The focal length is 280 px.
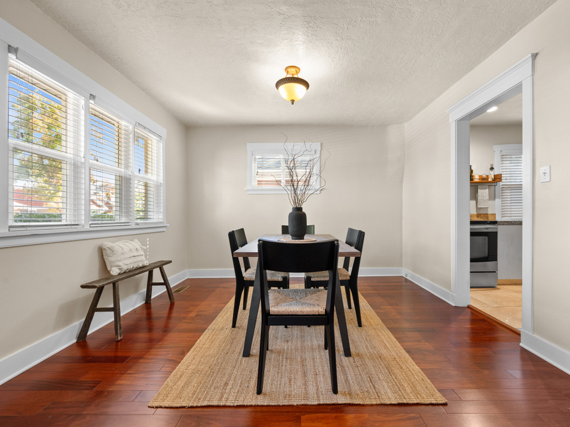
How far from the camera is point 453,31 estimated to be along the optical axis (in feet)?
7.33

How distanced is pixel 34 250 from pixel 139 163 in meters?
1.66

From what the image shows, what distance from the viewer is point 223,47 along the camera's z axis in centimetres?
254

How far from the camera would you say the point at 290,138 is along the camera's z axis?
4.80m

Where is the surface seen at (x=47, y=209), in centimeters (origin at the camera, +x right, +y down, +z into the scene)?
(-178, -3, 220)

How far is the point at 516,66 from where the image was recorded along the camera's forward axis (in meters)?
2.24

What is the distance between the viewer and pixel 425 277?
395cm

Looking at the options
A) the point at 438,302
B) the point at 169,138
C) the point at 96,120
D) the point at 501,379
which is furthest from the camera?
the point at 169,138

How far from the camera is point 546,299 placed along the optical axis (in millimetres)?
2006

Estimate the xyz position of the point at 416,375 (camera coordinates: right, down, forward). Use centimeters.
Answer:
(84, 103, 179)

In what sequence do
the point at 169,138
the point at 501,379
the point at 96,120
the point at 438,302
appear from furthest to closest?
1. the point at 169,138
2. the point at 438,302
3. the point at 96,120
4. the point at 501,379

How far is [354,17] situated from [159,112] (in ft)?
9.39

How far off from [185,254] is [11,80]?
3.27 m

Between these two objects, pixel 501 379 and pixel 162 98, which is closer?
pixel 501 379

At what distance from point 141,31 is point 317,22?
1.42 metres

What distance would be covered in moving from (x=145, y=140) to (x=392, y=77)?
9.98 feet

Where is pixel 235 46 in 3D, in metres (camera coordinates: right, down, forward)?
(-0.43, -1.47, 2.51)

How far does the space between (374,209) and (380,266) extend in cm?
99

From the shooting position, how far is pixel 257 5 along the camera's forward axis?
2.01 m

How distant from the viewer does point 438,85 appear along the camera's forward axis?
325 centimetres

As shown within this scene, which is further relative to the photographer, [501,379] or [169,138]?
[169,138]

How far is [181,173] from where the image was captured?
15.3ft

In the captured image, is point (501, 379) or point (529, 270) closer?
point (501, 379)
